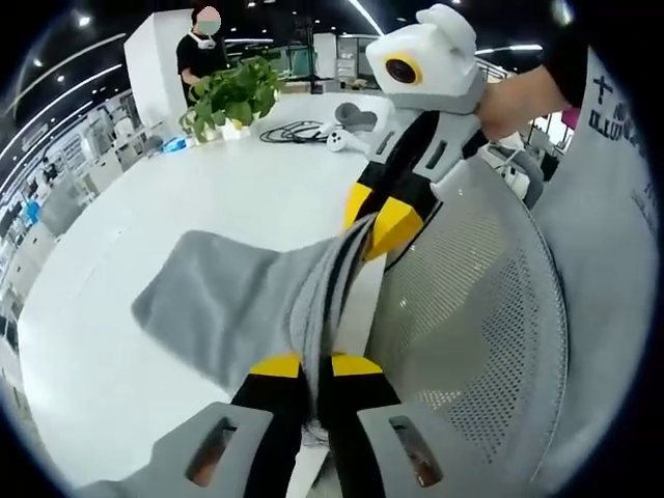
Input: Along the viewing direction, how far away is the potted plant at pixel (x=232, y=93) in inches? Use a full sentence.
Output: The estimated depth of the potted plant at pixel (x=232, y=93) from the camera is 20 inches.
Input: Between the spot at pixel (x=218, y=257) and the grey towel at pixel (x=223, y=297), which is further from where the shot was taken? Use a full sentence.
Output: In terms of distance to the camera, between the grey towel at pixel (x=223, y=297) and the spot at pixel (x=218, y=257) the larger belongs to the spot at pixel (x=218, y=257).
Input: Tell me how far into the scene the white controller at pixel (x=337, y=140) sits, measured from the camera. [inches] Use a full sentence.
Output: Measured from the camera, the white controller at pixel (x=337, y=140) is 21 inches away.
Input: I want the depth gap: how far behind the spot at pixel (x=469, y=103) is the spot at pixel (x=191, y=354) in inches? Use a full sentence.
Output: The depth of the spot at pixel (x=191, y=354) exceeds that of the spot at pixel (x=469, y=103) by 4 inches.
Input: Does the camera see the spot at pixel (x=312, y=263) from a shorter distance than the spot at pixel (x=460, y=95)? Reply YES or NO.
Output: NO.
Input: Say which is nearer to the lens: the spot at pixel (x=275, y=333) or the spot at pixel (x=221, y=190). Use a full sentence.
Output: Of the spot at pixel (x=275, y=333) and the spot at pixel (x=221, y=190), nearest the camera position is the spot at pixel (x=275, y=333).
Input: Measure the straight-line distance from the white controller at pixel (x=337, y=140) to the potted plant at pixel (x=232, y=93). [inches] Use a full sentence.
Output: distance from the white controller at pixel (x=337, y=140) to the potted plant at pixel (x=232, y=93) is roughly 15 inches
